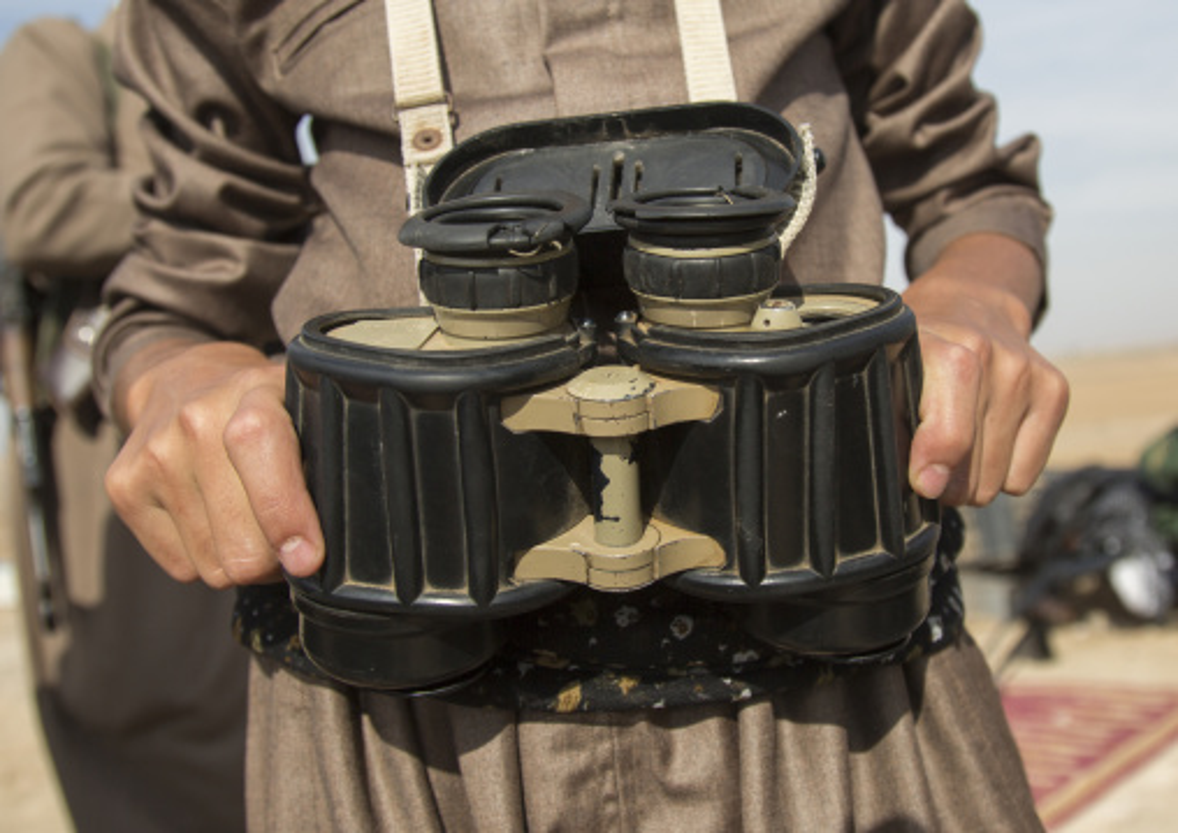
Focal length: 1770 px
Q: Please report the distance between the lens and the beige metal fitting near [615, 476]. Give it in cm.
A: About 57.4 centimetres.
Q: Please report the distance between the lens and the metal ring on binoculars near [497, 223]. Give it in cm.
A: About 55.8 centimetres.
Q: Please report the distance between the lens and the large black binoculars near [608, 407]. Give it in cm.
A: About 55.5 centimetres.
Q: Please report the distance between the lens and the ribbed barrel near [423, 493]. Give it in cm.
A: About 56.9 centimetres.
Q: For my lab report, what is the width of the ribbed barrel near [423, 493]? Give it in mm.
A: Best guess: 88 millimetres.
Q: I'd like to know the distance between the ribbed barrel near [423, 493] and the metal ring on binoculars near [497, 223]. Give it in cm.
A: They're about 8.9 centimetres apart.
